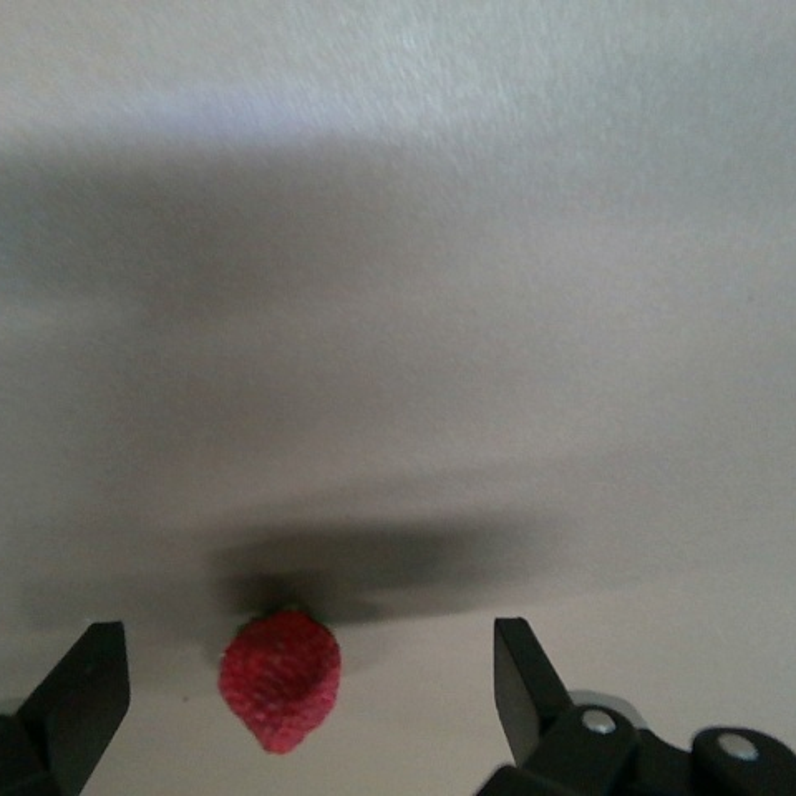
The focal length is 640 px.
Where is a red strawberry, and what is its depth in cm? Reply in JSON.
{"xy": [281, 667], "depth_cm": 16.2}
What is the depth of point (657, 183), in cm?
14.4
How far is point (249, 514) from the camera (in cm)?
16.6
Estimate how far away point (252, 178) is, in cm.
13.6
